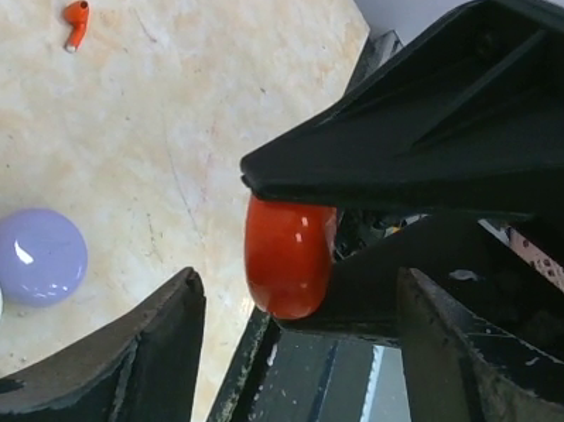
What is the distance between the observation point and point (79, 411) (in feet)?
0.220

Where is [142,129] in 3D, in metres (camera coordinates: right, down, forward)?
(-0.092, -0.054, 0.366)

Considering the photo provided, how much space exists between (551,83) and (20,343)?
0.255 m

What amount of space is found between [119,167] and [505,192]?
0.274 metres

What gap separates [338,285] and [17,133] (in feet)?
0.693

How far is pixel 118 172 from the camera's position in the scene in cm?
34.2

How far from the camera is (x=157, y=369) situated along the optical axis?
0.100m

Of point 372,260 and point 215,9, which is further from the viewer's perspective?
point 215,9

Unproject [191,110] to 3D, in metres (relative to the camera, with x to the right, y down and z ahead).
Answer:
(-0.066, -0.074, 0.408)

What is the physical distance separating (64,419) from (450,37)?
0.127m

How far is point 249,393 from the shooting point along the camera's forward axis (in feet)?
1.247

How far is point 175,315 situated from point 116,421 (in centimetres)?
3.7

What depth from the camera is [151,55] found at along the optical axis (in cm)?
39.1

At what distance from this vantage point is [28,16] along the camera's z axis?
32.1 cm

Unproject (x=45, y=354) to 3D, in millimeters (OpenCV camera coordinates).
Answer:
(-118, 72, 278)

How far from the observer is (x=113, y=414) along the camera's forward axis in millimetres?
79

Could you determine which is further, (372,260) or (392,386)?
(392,386)

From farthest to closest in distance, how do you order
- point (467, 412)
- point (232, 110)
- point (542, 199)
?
1. point (232, 110)
2. point (542, 199)
3. point (467, 412)

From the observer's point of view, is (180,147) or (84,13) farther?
(180,147)

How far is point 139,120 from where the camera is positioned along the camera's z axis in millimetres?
366

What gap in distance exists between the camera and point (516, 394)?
6.8cm

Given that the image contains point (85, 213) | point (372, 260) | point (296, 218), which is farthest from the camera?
point (85, 213)

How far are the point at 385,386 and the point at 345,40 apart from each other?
0.390 m
